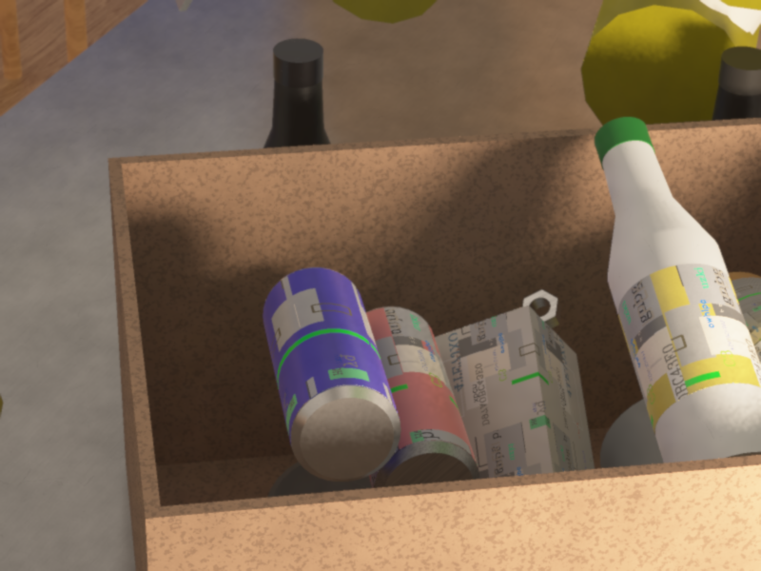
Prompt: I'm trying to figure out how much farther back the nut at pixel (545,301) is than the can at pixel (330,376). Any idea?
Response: 6.9 in

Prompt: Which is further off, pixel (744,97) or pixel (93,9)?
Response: Pixel (93,9)

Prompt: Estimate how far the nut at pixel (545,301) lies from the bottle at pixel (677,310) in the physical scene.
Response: 5.5 in

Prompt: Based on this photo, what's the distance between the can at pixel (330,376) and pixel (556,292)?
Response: 11.3 in

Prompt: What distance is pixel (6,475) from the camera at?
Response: 49.3 in

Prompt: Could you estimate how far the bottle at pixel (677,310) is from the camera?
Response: 40.3 in

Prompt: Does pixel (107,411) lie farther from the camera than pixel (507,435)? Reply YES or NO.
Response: YES

